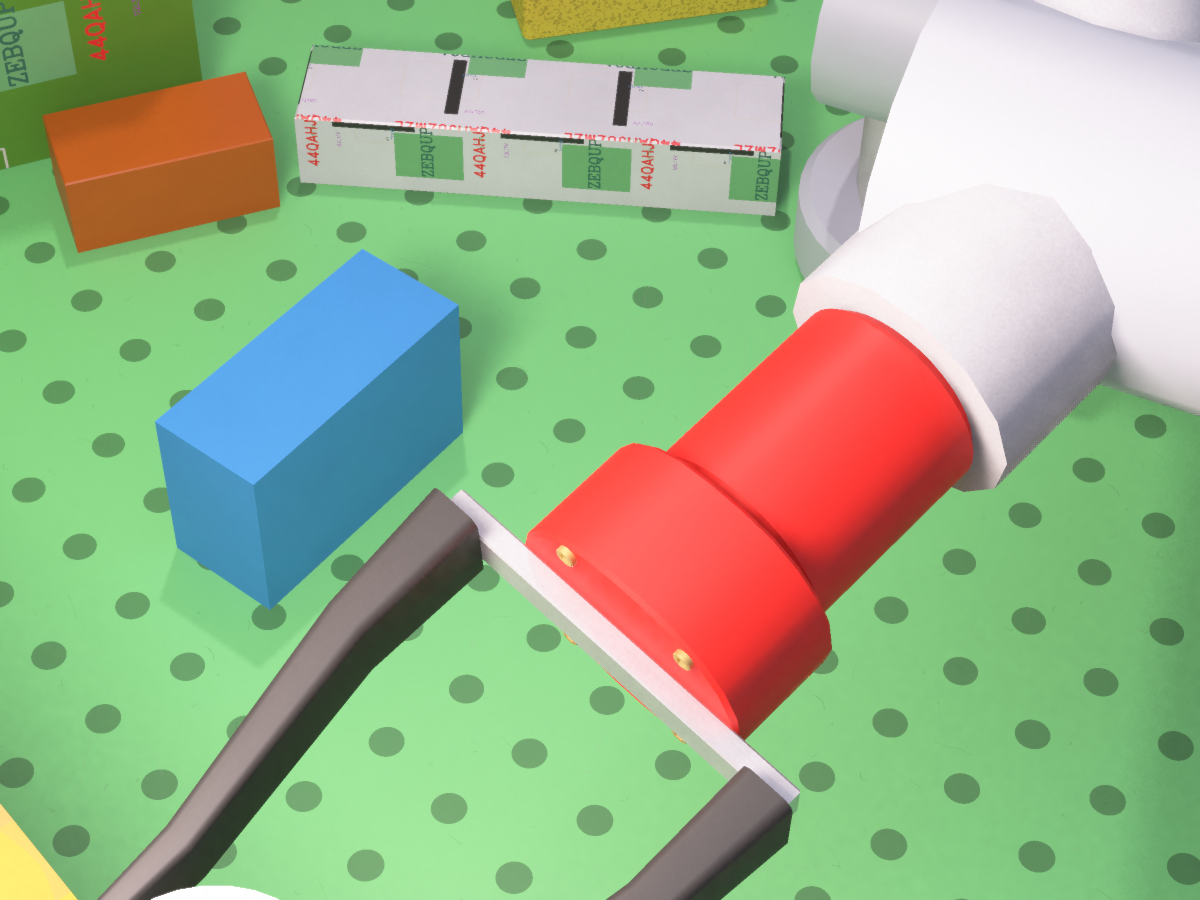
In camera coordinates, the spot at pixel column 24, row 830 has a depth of 0.84 metres.
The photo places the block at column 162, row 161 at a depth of 1.00 metres.
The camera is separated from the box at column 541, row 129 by 1.02 metres.
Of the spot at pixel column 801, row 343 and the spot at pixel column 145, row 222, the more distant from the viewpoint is the spot at pixel column 145, row 222.
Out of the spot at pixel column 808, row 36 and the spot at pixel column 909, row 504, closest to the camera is the spot at pixel column 909, row 504.
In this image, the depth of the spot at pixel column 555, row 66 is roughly 1.04 metres.
